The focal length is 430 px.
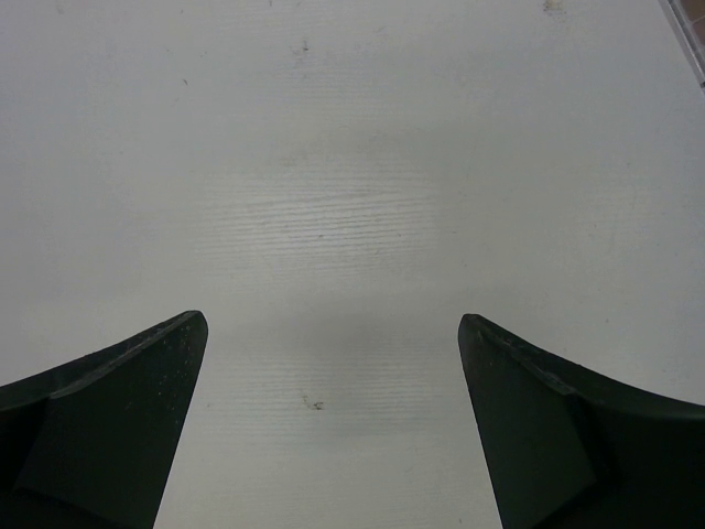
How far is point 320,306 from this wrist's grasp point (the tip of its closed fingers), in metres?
0.179

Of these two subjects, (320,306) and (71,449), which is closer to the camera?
(71,449)

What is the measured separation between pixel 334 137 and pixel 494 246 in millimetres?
147

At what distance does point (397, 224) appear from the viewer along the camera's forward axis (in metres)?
0.327

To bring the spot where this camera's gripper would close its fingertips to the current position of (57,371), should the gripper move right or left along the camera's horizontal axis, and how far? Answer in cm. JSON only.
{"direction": "left", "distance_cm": 5.6}

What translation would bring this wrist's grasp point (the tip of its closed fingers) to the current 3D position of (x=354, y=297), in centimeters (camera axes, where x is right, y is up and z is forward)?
(1.0, -0.2, 17.8)

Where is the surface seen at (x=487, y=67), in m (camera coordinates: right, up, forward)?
(0.107, 0.156, 0.326)

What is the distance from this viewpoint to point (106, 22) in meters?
0.326

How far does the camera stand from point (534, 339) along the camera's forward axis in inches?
12.91

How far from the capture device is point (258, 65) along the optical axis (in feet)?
1.070

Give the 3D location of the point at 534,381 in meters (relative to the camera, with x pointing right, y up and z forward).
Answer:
(0.040, -0.024, 0.092)

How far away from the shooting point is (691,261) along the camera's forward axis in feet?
1.075

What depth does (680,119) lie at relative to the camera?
1.071ft

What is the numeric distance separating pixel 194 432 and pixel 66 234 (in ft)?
0.595

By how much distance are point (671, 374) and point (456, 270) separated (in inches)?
7.31

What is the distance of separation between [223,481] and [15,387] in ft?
0.939

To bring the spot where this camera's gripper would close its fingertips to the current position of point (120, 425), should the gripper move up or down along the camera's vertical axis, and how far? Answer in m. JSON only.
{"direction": "down", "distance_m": 0.017}

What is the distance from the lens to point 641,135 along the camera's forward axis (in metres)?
0.327

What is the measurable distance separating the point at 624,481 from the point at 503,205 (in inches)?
11.27

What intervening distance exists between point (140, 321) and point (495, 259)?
275 mm

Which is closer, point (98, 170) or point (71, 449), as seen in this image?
point (71, 449)

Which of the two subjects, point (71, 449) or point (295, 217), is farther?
point (295, 217)

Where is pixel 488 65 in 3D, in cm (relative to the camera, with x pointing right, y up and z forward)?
(10.8, 15.8, 32.6)

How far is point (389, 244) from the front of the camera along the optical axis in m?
0.327

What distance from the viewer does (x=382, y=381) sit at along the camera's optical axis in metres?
0.328
